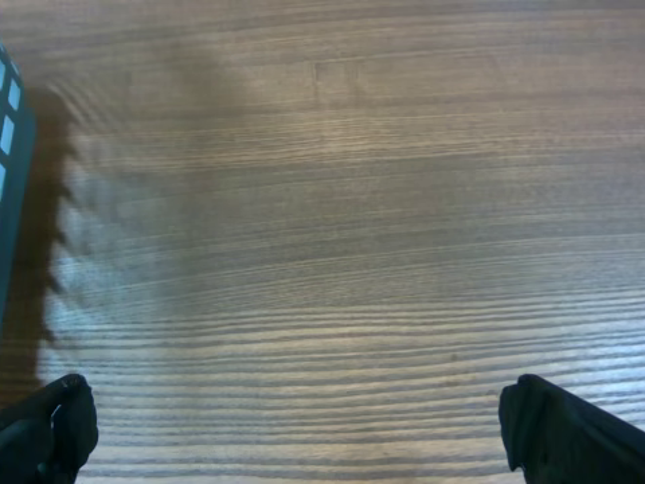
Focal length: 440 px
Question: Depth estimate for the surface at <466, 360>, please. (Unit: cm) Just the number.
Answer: 32.0

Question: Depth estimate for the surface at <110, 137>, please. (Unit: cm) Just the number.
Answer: 35.6

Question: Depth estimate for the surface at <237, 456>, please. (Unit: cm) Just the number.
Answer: 28.9

